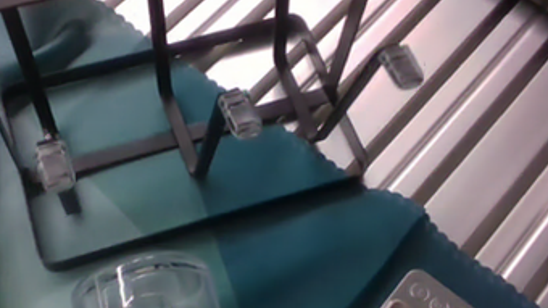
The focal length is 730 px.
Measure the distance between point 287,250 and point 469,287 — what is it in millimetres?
104

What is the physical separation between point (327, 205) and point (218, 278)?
7.9cm

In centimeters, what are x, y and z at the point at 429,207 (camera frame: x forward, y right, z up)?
(45.0, 9.3, -3.2)

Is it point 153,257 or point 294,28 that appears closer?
point 153,257

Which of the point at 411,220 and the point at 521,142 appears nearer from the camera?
the point at 411,220

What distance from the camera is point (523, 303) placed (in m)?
0.423

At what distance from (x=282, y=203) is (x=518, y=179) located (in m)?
0.147

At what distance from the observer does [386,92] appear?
486mm

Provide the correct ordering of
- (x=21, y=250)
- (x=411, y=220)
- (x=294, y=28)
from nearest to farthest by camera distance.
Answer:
(x=21, y=250) → (x=411, y=220) → (x=294, y=28)

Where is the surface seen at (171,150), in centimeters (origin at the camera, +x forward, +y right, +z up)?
(44.5, -6.3, 0.2)

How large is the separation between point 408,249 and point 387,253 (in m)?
0.014

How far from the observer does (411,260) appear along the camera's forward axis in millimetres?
425

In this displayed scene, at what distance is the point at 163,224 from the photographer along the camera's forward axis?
0.420 m

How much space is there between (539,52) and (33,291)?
361mm

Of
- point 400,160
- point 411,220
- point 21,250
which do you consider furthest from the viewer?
point 400,160

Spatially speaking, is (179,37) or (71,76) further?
(179,37)

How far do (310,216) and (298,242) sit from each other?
0.018 metres

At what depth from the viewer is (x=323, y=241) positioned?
42.3 centimetres

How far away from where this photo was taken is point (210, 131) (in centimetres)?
35.3

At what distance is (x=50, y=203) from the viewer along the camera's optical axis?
419mm

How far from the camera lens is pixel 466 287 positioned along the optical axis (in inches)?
16.65

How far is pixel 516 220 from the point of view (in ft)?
1.486

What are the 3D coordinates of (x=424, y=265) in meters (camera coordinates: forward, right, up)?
(0.425, 0.086, -0.064)
